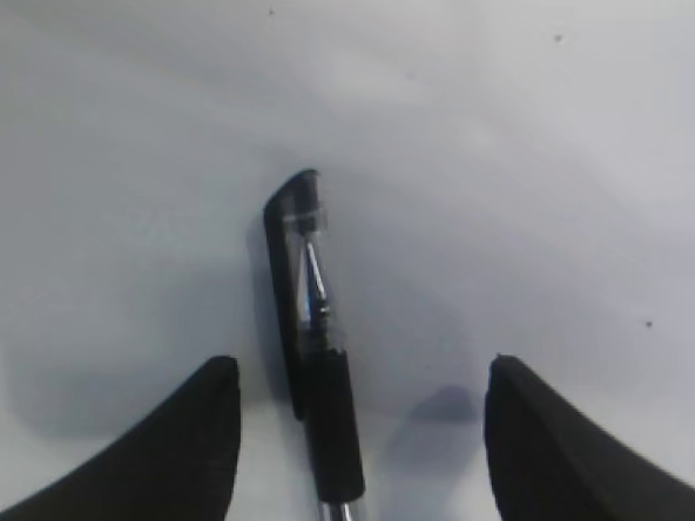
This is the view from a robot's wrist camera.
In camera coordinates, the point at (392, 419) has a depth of 0.126 m.
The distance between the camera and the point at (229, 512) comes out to 0.124 m.
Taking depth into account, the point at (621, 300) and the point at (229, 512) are 0.096 m apart.
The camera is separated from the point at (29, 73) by 0.116 m.
